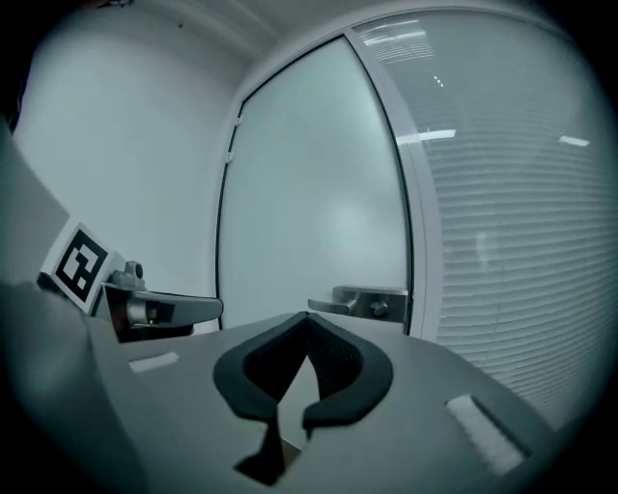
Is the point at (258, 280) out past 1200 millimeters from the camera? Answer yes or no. No.
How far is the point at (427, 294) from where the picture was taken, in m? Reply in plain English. Seen from the camera, the point at (427, 294) lies at a depth of 0.217 meters.
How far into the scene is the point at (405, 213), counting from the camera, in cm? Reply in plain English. The camera sees the point at (405, 213) at a depth of 26.6 centimeters.
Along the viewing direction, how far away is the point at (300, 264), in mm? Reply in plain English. Measured from the camera, the point at (300, 264) is 414 millimeters away.
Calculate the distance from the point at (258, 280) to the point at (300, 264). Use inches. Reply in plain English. The point at (258, 280) and the point at (300, 264) sit about 8.5 inches from each other.
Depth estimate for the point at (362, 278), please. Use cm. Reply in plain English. The camera is separated from the point at (362, 278) by 31.3 centimeters.
